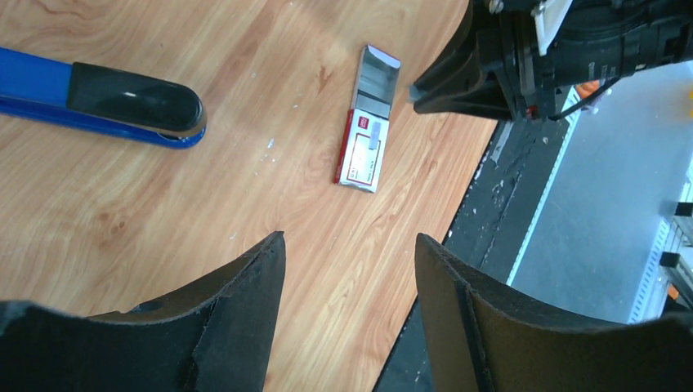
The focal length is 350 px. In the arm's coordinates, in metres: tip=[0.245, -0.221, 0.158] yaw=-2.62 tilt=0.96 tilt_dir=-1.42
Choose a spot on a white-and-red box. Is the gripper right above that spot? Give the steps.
White-and-red box: at (367, 130)
Spot straight below the gripper: (263, 216)
Offset right in the image ≈ 0.089 m
Offset up in the image ≈ 0.075 m
Image right, in the arm's axes = (cos(yaw), sin(yaw)) = (cos(-2.62), sin(-2.62)) = (-0.867, -0.498)
Image up, in the arm's axes = (-sin(yaw), cos(yaw)) = (0.498, -0.867)
Move = offset right × image right + offset up × image up = 0.089 × (-0.867, -0.498) + 0.075 × (0.498, -0.867) = (-0.040, -0.109) m
New position = tip + move = (0.245, -0.221) + (-0.040, -0.109) = (0.205, -0.330) m
Distance to move = √((-0.040)² + (-0.109)²) = 0.116 m
Lined up (within 0.02 m)? 0.116 ≥ 0.02, so no
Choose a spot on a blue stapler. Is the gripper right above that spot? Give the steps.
Blue stapler: at (87, 97)
Spot straight below the gripper: (263, 216)
Offset right in the image ≈ -0.105 m
Offset up in the image ≈ 0.067 m
Image right, in the arm's axes = (cos(yaw), sin(yaw)) = (cos(-2.62), sin(-2.62)) = (-0.867, -0.498)
Image up, in the arm's axes = (-sin(yaw), cos(yaw)) = (0.498, -0.867)
Move = offset right × image right + offset up × image up = -0.105 × (-0.867, -0.498) + 0.067 × (0.498, -0.867) = (0.124, -0.006) m
New position = tip + move = (0.245, -0.221) + (0.124, -0.006) = (0.369, -0.227) m
Distance to move = √(0.124² + (-0.006)²) = 0.124 m
Lined up (within 0.02 m)? 0.124 ≥ 0.02, so no
